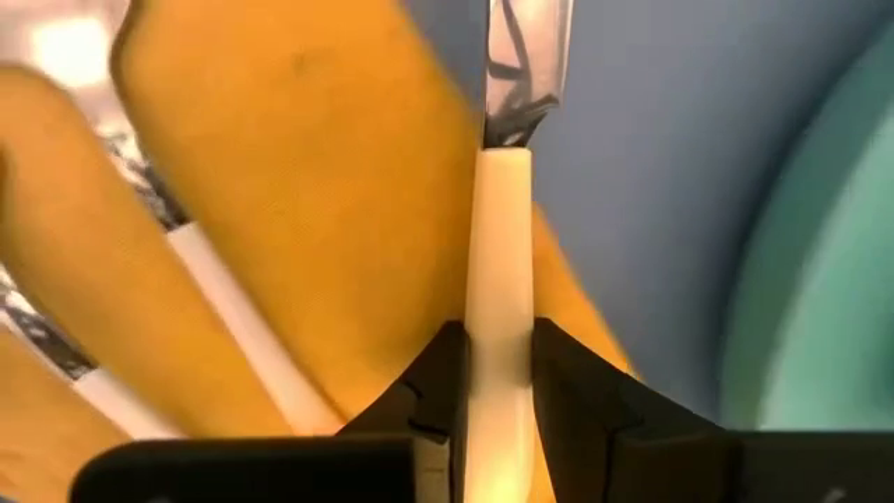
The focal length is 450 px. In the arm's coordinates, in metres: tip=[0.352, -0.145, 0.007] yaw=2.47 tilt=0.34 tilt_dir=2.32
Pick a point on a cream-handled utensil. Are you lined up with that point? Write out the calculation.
Cream-handled utensil: at (504, 239)
Where the gripper would land: (492, 335)
Offset right in the picture ≈ -0.001 m
Offset up in the picture ≈ 0.027 m
Picture right, in the arm's axes = (cos(yaw), sin(yaw)) = (cos(2.47), sin(2.47)) = (-0.783, 0.622)
Picture up, in the arm's axes = (-sin(yaw), cos(yaw)) = (-0.622, -0.783)
Move = offset right * picture right + offset up * picture up = -0.001 * (-0.783, 0.622) + 0.027 * (-0.622, -0.783) = (-0.016, -0.022) m
Goal = tip + move = (0.352, -0.145) + (-0.016, -0.022) = (0.336, -0.167) m
Length of the move = sqrt((-0.016)^2 + (-0.022)^2) = 0.027 m
Lined up (within 0.02 m)? 0.027 >= 0.02, so no
